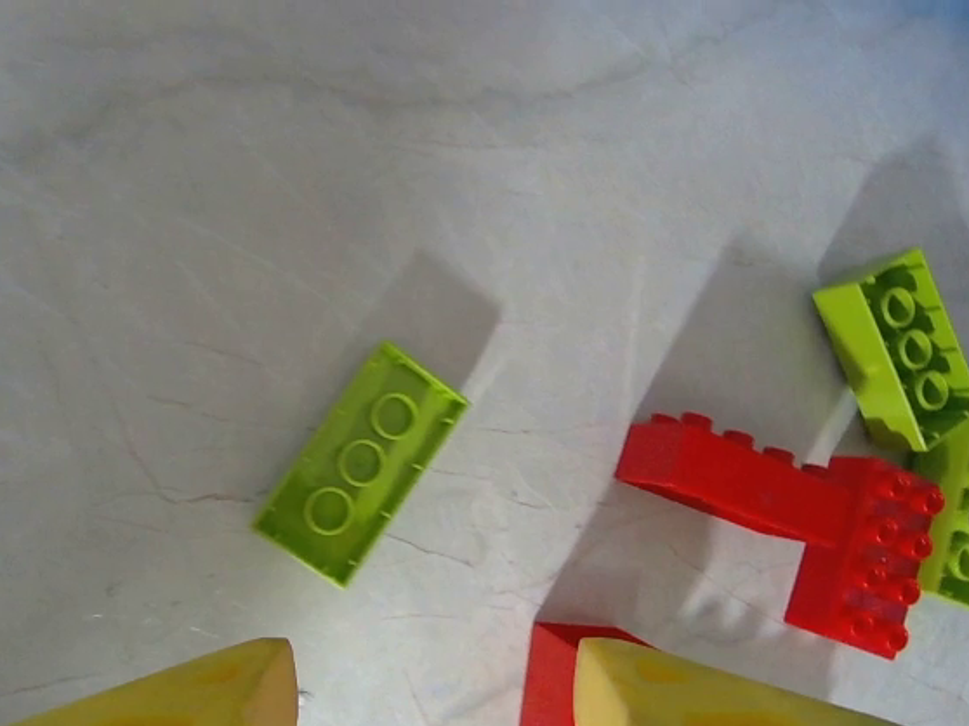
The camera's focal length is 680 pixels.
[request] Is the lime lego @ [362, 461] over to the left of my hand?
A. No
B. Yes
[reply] B
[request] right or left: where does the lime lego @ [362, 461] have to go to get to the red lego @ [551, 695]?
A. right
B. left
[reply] A
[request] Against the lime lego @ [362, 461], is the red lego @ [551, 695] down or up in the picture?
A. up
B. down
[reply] B
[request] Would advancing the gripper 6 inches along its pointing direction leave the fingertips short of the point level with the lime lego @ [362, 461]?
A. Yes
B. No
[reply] B
